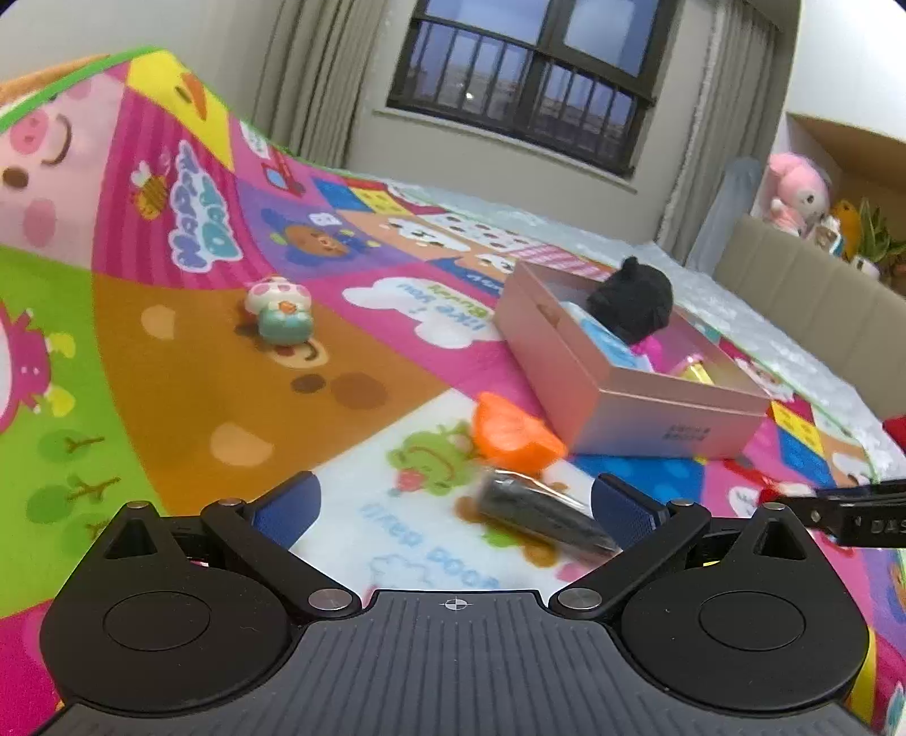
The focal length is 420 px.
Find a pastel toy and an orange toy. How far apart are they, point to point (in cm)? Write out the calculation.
Pastel toy: pixel (281, 312), depth ≈ 25.9 cm
Orange toy: pixel (512, 433), depth ≈ 22.0 cm
Difference in the image plane ≈ 16.1 cm
Depth difference = 25.9 - 22.0 = 3.9 cm
Total distance = √(difference in the image plane² + depth difference²) = √(16.1² + 3.9²) = 16.6 cm
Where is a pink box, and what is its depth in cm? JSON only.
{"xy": [616, 390], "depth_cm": 23.9}
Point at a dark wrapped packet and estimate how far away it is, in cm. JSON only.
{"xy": [538, 516], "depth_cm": 18.6}
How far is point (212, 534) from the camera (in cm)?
7.7
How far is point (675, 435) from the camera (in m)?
0.27
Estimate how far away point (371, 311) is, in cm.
35.4
